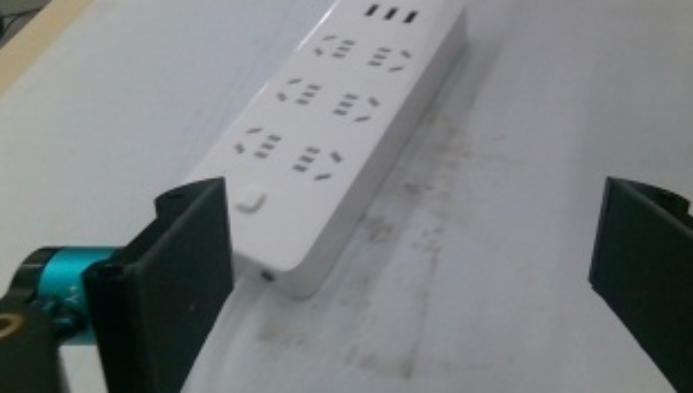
camera range to the surface at (226,389) (inches): 9
the stained white mat at pixel (567,66) range from camera (inches): 12
the surface at (12,267) depth (inches): 11
the surface at (475,263) or the surface at (624,281) in front: surface at (624,281)
3D distance between the surface at (624,281) and the stained white mat at pixel (567,66) (inches): 10
the surface at (265,226) observed depth (inches): 9
